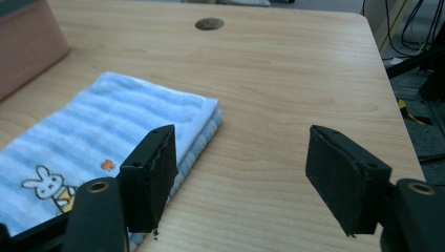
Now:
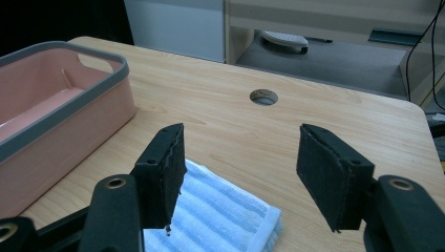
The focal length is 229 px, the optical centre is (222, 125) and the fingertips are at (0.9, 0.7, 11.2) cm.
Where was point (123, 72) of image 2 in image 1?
out of view
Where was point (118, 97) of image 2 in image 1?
[37, 24]
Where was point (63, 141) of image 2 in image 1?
out of view
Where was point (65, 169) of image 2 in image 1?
out of view
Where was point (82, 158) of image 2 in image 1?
[5, 94]
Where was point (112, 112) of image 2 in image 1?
[35, 43]
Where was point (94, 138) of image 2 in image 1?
[17, 71]
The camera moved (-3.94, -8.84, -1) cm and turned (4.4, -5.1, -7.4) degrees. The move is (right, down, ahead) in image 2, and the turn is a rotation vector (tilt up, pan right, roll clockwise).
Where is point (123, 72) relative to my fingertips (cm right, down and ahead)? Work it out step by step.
Match in image 1: out of view, so can't triangulate
Estimated depth ≈ 30.5 cm
Right of the camera = (x - centre x) * depth / focal length = (123 - 222) * 30.5 / 229 = -13.2 cm
Down from the camera = (y - centre y) * depth / focal length = (72 - 125) * 30.5 / 229 = -7.1 cm
Offset = (right, down, depth) - fingertips = (-13.2, -7.1, 30.5) - (0.9, 0.7, 11.2) = (-14.1, -7.8, 19.3) cm
If I closed now, would that point be between the fingertips? no
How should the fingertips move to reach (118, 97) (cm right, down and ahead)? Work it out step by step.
Match in image 1: (37, 24)
Lens distortion: small
Without the rotation = (37, 24) rotated by (-4.4, 5.1, 7.4) degrees = (85, 30)
Disparity in y = 30 - 97 = -67 px
Pixels from centre = 30 - 125 = -95 px
Depth = (focal length * move down - pixels from centre * move ahead) / disparity = (229 * (-8.84) - (-95) * (-1)) / (-67) = (-2024.36 - 95) / (-67) = -2119.36 / (-67) = 31.6 cm
Right of the camera = (x - centre x) * depth / focal length = (118 - 222) * 31.6 / 229 = -14.4 cm
Down from the camera = (y - centre y) * depth / focal length = (97 - 125) * 31.6 / 229 = -3.9 cm
Offset = (right, down, depth) - fingertips = (-14.4, -3.9, 31.6) - (0.9, 0.7, 11.2) = (-15.3, -4.6, 20.4) cm
If I closed now, would that point be between the fingertips? no
